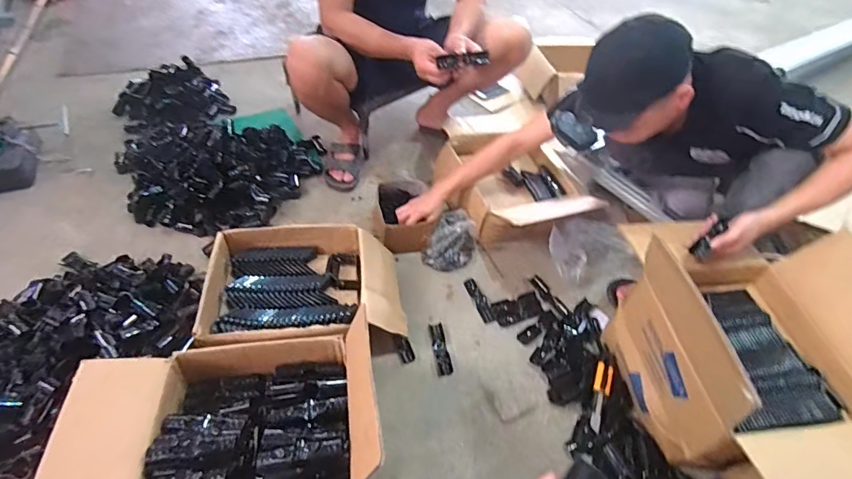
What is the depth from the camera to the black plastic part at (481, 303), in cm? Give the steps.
Opposite edges: (468, 278), (491, 322)
Real size parallel to the image plane: about 12.4 cm
Size in pixels = sqrt((491 - 468)^2 + (322 - 278)^2) = 50 px
Focal length: about 440 px
Distance = focal length * real size / size in pixels = 440 * 12.4 / 50 = 109.1 cm
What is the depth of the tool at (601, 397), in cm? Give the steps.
Opposite edges: (605, 362), (594, 433)
Real size parallel to the image plane: about 14.8 cm
Size in pixels = sqrt((605 - 594)^2 + (433 - 362)^2) = 72 px
Distance = focal length * real size / size in pixels = 440 * 14.8 / 72 = 90.4 cm
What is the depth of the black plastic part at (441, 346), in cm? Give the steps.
Opposite edges: (435, 323), (446, 375)
Real size parallel to the image plane: about 12.2 cm
Size in pixels = sqrt((446 - 435)^2 + (375 - 323)^2) = 53 px
Distance = focal length * real size / size in pixels = 440 * 12.2 / 53 = 101.3 cm
